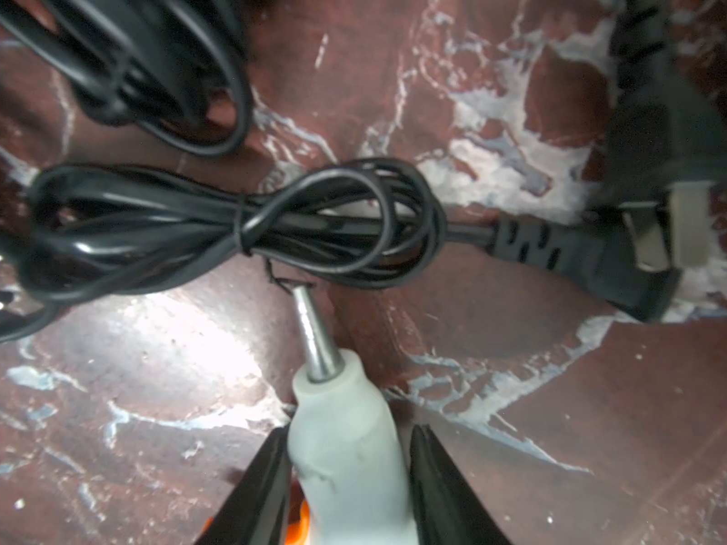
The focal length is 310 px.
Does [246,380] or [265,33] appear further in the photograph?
[246,380]

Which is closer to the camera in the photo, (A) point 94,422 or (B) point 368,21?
(B) point 368,21

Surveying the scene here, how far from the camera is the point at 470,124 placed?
8.3 centimetres

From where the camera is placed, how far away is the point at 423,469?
0.080 m

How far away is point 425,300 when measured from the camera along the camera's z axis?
0.094m

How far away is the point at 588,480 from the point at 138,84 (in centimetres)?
17.5

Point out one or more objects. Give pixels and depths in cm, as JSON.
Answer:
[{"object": "plug", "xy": [583, 255], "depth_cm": 8.4}]

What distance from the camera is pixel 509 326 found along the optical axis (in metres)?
0.098

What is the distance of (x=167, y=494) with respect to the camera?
104 mm

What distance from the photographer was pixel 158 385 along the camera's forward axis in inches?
3.69

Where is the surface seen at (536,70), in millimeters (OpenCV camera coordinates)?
(45, -49, 81)

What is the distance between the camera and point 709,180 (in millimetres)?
66

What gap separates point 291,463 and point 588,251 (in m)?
0.098

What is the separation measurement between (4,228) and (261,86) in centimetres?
7.8

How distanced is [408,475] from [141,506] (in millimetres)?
94

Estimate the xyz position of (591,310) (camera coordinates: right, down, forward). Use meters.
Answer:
(0.071, 0.011, 0.099)

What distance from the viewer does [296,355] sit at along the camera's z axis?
0.312 feet
